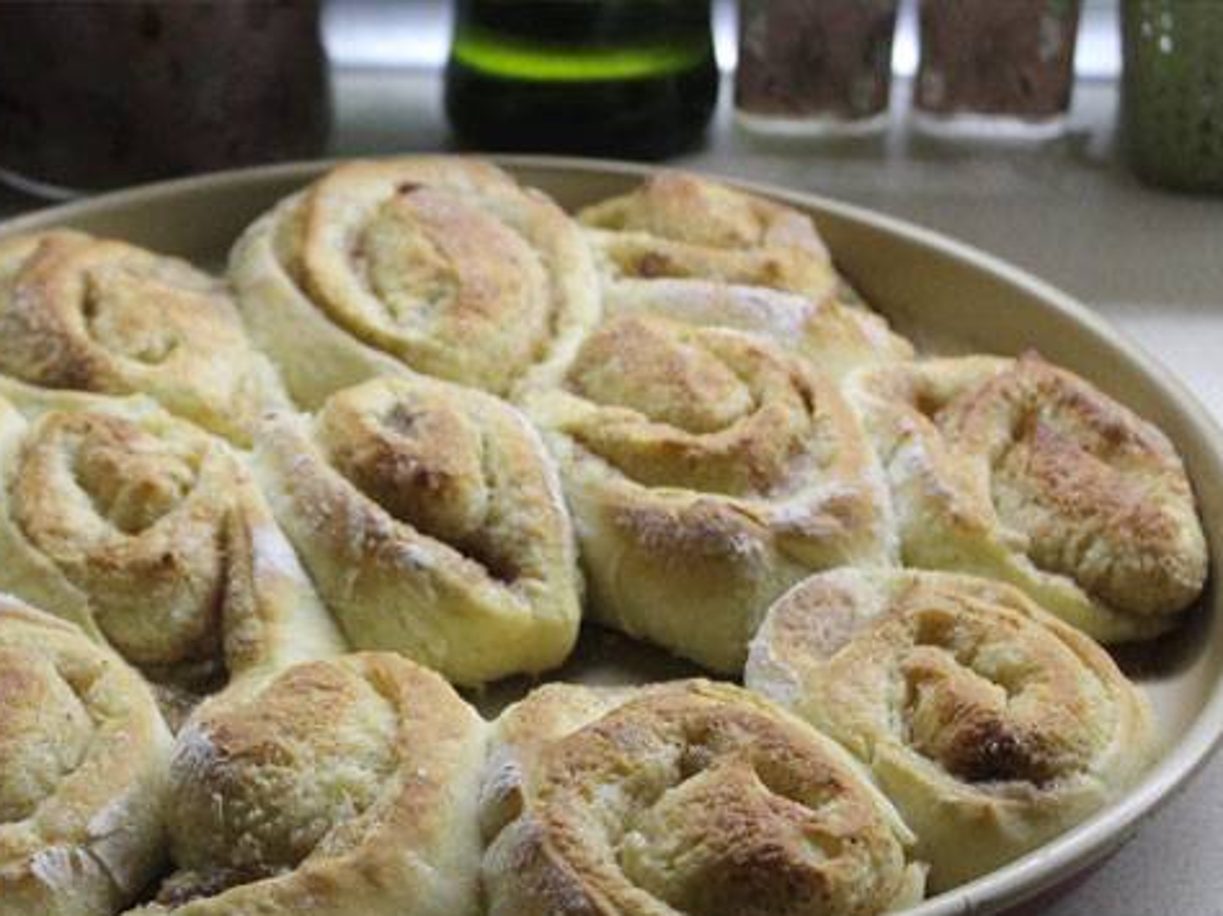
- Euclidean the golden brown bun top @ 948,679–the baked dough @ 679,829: 0.068 m
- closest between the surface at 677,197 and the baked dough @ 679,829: The baked dough @ 679,829
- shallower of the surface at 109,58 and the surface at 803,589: The surface at 803,589
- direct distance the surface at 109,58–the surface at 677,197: 0.155 m
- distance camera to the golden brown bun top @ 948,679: 0.694 m
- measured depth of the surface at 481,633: 0.735 m
